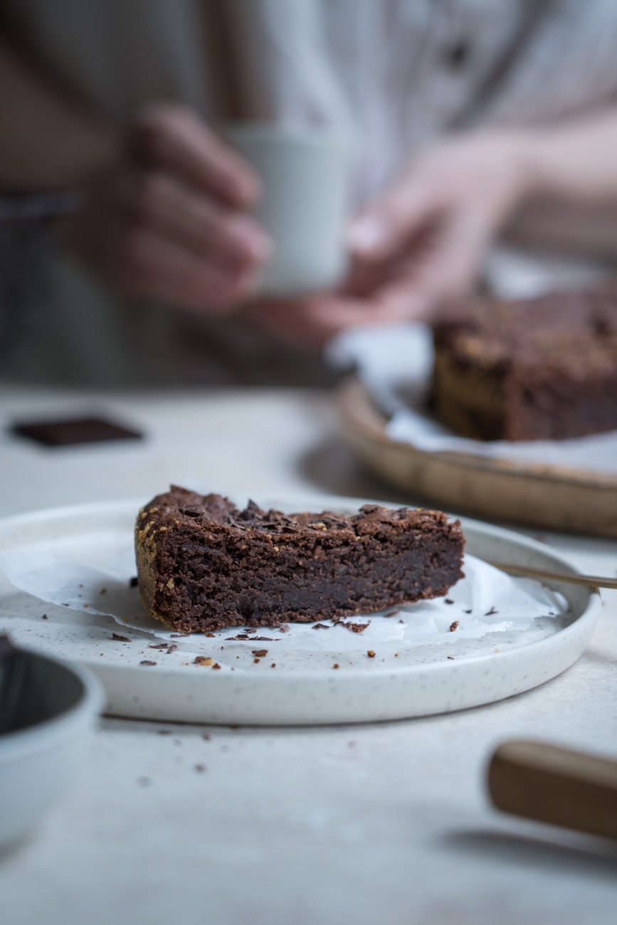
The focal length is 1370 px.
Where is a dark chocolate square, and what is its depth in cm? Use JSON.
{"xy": [74, 431], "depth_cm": 64.6}
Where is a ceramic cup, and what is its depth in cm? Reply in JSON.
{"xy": [299, 202], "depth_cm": 66.9}
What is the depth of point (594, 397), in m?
0.63
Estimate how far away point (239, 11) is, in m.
0.78
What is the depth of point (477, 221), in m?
0.83
